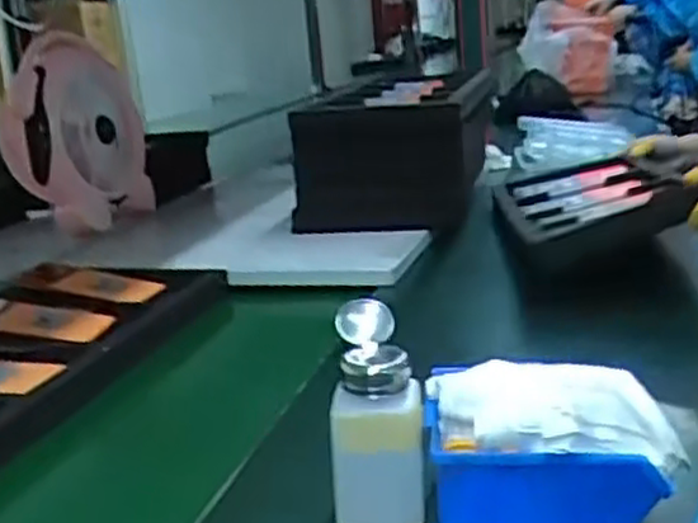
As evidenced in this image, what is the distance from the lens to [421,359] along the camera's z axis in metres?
0.873

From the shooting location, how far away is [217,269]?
970 millimetres

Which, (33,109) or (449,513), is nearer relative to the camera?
(449,513)

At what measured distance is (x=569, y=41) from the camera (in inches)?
84.22

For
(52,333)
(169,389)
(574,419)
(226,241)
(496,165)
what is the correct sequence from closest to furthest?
(574,419)
(52,333)
(169,389)
(226,241)
(496,165)

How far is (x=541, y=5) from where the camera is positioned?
215.6 centimetres

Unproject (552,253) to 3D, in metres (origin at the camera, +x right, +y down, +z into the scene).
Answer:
(0.196, -0.008, 0.833)

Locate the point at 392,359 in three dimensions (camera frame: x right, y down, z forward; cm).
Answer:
(2.5, 5.6, 49.6)

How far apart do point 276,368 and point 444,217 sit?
0.921 ft

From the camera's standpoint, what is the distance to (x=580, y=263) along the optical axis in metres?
0.838

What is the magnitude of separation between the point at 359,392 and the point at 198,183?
3.438 feet

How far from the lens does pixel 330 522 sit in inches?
20.06

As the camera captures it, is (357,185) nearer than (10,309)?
No

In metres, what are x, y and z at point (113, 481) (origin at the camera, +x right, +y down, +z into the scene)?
(-0.238, 0.224, 0.899)

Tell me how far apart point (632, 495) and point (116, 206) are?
89.2cm

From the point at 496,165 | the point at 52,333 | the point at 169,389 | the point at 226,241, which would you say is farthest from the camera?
the point at 496,165

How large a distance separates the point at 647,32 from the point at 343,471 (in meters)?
2.168

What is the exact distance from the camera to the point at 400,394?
49.0cm

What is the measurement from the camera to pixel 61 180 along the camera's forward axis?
1.133 m

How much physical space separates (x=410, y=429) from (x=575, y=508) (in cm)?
9.9

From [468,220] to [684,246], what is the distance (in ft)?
1.005

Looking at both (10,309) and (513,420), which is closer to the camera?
(513,420)

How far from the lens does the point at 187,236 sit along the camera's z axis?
1.347 m
